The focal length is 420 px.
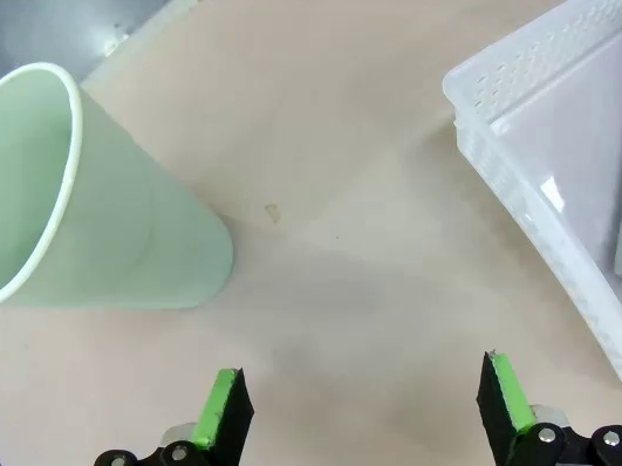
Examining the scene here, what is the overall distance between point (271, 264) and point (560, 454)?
203 mm

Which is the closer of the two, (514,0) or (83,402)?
(514,0)

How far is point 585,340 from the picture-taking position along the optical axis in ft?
0.68

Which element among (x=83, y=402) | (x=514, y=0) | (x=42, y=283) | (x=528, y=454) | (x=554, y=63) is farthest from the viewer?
(x=83, y=402)

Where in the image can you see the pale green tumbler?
(70,191)

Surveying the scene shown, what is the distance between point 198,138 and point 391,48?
0.15 m

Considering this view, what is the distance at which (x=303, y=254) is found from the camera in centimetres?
25.5

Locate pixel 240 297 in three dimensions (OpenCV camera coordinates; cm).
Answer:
(-4.4, 4.0, 26.0)

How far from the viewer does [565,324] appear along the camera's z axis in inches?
8.36

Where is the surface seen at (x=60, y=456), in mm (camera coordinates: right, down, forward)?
(-214, 185, 279)

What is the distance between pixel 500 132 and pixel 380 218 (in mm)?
92

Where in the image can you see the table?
(342, 146)

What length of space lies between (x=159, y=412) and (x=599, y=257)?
300 millimetres

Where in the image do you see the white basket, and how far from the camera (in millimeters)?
(539, 64), 202 millimeters

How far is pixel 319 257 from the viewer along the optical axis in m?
0.25

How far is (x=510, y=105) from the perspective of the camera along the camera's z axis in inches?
9.10

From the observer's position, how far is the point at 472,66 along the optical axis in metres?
0.17

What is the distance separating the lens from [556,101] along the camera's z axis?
0.23 m

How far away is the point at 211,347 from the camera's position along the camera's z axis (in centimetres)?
26.0

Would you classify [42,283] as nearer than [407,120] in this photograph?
Yes
